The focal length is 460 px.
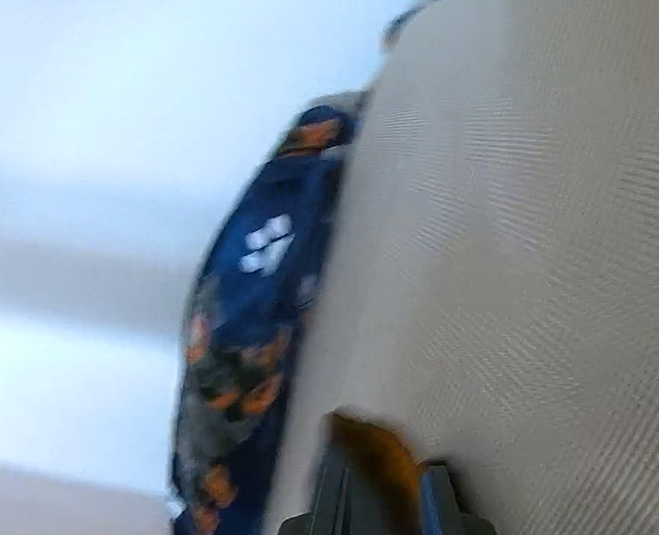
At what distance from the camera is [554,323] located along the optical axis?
17.5 centimetres

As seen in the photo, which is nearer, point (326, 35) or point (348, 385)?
point (348, 385)

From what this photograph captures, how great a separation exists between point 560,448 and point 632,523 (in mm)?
47

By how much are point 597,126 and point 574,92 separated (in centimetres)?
3.0

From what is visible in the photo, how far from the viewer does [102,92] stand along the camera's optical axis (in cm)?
57.9

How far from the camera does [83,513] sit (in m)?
0.806

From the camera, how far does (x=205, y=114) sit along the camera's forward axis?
0.616m

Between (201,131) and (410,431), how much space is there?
0.522 m

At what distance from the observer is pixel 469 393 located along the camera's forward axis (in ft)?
0.717

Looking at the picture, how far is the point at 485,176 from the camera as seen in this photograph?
25.8cm

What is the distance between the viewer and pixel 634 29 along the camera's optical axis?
158 mm

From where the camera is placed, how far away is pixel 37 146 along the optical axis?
0.584 meters

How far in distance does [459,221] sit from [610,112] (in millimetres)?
123

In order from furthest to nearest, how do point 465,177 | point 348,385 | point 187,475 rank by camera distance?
point 187,475 > point 348,385 > point 465,177

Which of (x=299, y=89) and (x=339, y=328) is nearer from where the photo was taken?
(x=339, y=328)

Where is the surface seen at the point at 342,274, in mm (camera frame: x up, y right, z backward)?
(-7, 14, -488)

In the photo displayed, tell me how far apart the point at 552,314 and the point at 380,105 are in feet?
1.312

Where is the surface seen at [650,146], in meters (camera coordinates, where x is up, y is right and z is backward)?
(0.055, 0.122, -0.143)

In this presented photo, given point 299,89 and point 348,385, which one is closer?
point 348,385

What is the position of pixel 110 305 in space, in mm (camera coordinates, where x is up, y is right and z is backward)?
(-47, -356, -682)

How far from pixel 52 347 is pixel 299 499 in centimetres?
51.6

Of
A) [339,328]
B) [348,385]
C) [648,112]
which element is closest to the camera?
[648,112]

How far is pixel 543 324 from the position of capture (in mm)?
182
